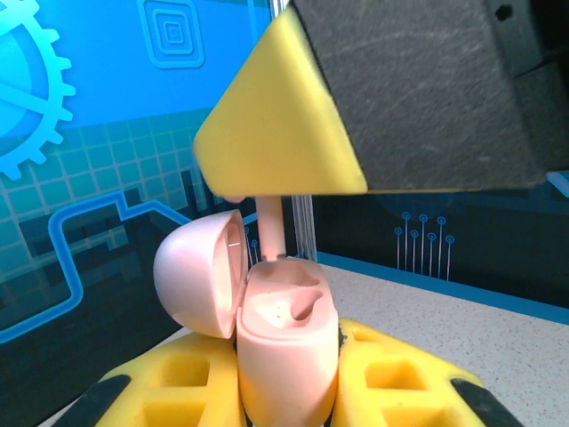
Of point (x=164, y=93) and the earbud at (x=270, y=226), which sits deeper in the scene? Tell me briefly.
Answer:
Farther: point (x=164, y=93)
Is the charging case at (x=285, y=355) nearer to the point the photo was taken from than point (x=202, y=28)? Write 1 for yes and 0 for no.
Answer:
1
Can you tell how far point (x=515, y=333) is from the camera? Tell me briefly.
Answer:
56.0cm from the camera.
Is point (x=38, y=59) nearer the camera than point (x=564, y=319), or is it the reverse? Tell me briefly.
Answer:
The closer one is point (x=38, y=59).
